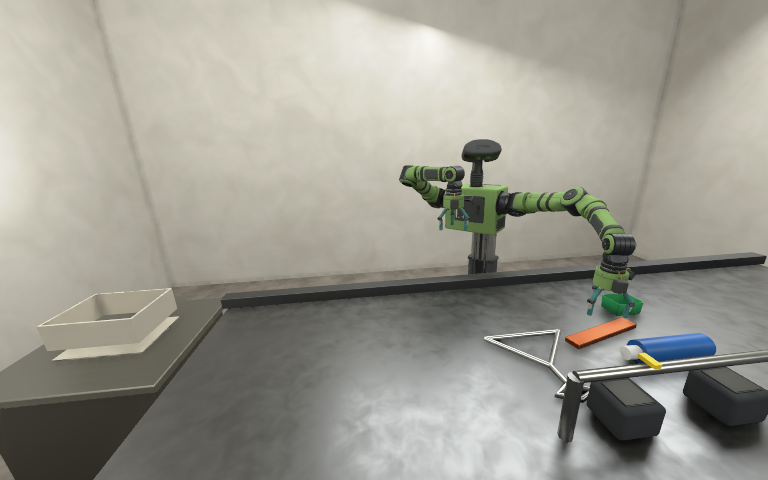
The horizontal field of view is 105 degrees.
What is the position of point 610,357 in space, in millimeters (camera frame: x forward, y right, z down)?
(886, 679, 352)

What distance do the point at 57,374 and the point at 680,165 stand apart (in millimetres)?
5438

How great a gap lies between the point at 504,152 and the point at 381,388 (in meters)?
3.408

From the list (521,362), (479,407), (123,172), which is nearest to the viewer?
(479,407)

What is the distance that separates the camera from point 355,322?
1.118 m

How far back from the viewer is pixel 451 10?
3.047 meters

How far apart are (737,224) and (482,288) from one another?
341.8cm

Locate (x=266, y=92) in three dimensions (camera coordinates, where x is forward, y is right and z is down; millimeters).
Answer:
(3093, -1231, -1545)

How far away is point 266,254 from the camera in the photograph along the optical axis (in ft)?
11.800

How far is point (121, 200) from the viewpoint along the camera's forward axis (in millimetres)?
2907

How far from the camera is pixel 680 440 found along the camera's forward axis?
0.635 metres

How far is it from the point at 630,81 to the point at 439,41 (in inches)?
91.27

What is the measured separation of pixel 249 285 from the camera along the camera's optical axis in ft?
11.696

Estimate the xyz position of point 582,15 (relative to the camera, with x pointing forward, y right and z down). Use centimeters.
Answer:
(318.5, 214.0, -242.0)

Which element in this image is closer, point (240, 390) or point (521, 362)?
point (240, 390)

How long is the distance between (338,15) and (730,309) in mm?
3580

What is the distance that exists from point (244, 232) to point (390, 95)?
229.0 centimetres

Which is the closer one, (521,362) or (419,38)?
(521,362)

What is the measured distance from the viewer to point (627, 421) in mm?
618

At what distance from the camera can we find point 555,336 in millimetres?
969

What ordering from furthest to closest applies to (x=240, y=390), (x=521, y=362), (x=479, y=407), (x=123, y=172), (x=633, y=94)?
(x=633, y=94)
(x=123, y=172)
(x=521, y=362)
(x=240, y=390)
(x=479, y=407)

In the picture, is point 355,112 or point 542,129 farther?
point 542,129

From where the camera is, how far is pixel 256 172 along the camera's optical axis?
3.312 m
